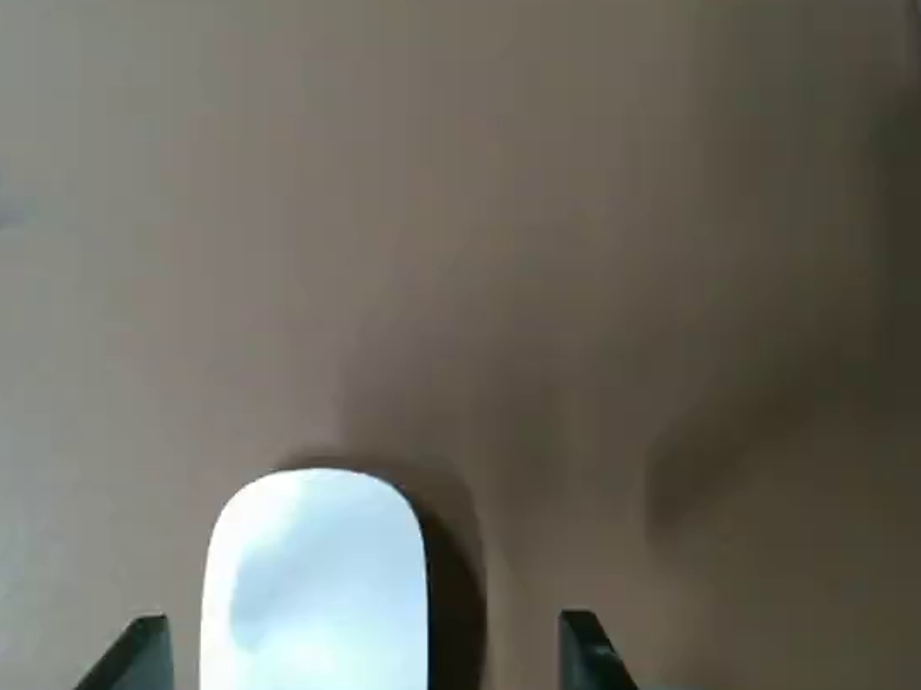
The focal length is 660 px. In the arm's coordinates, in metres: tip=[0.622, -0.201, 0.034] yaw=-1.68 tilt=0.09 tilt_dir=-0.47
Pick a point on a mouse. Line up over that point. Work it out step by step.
Mouse: at (315, 617)
Going straight down, the gripper lands at: (372, 607)
Gap right in the image ≈ -0.014 m
Gap up in the image ≈ -0.002 m
Image right, in the arm's axes = (cos(yaw), sin(yaw)) = (cos(-1.68), sin(-1.68)) = (-0.109, -0.994)
Image up, in the arm's axes = (-sin(yaw), cos(yaw)) = (0.994, -0.109)
Move = gap right × image right + gap up × image up = -0.014 × (-0.109, -0.994) + (-0.002) × (0.994, -0.109) = (0.000, 0.014) m
Target = tip + move = (0.622, -0.201) + (0.000, 0.014) = (0.622, -0.187) m
Distance to move = √(0.000² + 0.014²) = 0.014 m
Lined up already (within 0.02 m)? 0.014 < 0.02, so yes
